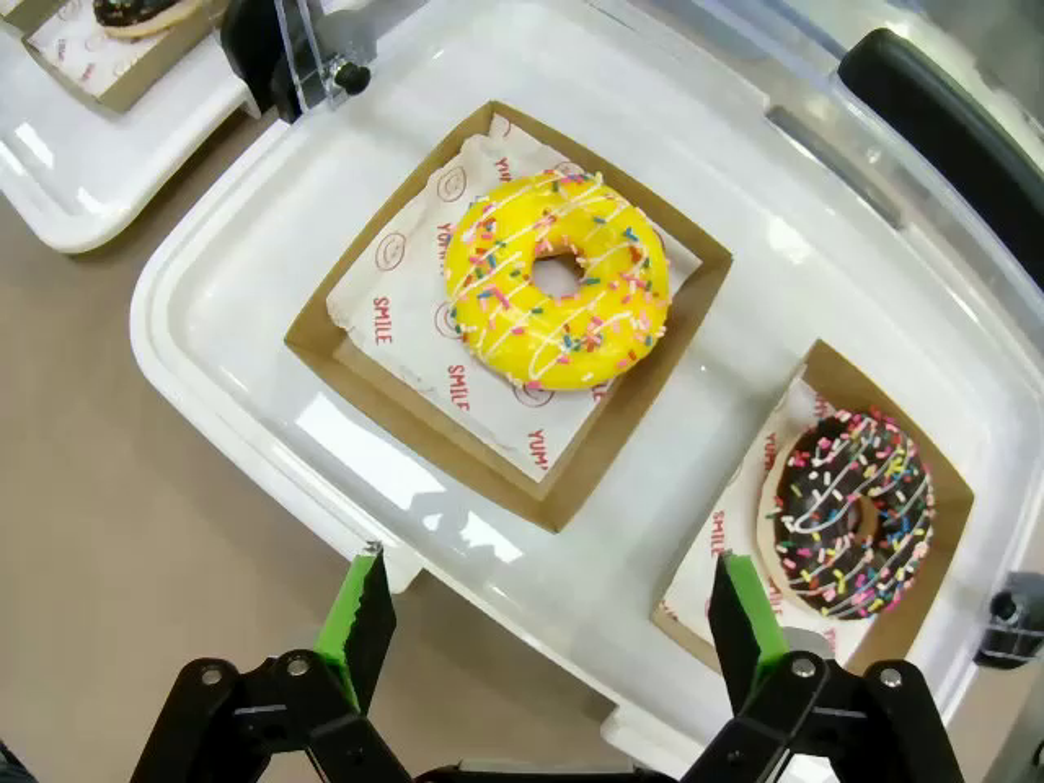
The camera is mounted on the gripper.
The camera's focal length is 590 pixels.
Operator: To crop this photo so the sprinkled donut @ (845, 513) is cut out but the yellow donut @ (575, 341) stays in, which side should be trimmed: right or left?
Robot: Right
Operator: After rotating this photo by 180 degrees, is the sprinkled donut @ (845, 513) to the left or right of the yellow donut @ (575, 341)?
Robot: Left
